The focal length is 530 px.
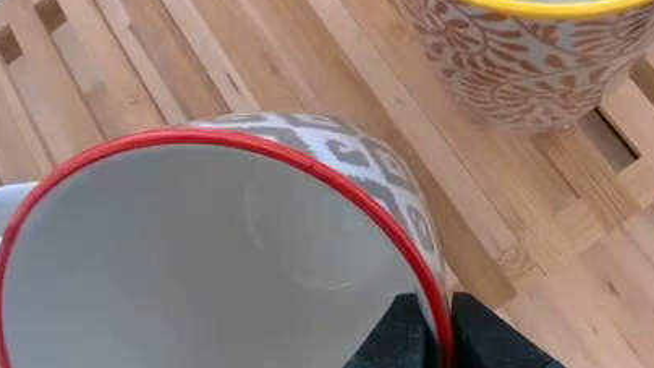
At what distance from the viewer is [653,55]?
0.18 metres

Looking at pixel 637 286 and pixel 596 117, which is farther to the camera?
pixel 637 286

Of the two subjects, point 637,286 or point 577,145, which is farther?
point 637,286

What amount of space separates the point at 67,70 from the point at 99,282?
0.564 ft

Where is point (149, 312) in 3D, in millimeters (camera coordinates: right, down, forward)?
(-42, 31, 128)

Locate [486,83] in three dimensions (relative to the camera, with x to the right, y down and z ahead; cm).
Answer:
(4.1, -2.6, 13.4)

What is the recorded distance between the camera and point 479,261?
0.19m

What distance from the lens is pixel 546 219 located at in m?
0.18

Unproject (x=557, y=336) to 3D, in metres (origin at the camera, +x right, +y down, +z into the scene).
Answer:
(0.152, 0.100, 0.324)

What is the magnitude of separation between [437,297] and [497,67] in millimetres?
62

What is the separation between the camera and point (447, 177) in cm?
19.8

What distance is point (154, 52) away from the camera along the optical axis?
252 millimetres

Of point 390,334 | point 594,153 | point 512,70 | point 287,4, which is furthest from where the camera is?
point 287,4

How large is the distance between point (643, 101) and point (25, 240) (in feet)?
0.64

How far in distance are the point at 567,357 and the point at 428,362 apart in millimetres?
286

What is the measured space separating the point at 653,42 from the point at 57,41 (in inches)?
10.04

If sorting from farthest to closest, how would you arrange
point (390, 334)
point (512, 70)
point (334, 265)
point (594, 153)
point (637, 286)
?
point (637, 286) > point (594, 153) > point (334, 265) > point (512, 70) > point (390, 334)

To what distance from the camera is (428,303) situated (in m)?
0.09

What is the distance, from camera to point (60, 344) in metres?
0.12

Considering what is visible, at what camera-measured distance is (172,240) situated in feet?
0.42

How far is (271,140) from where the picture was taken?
0.10m

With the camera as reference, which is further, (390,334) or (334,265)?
(334,265)

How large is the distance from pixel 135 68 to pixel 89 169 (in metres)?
0.16
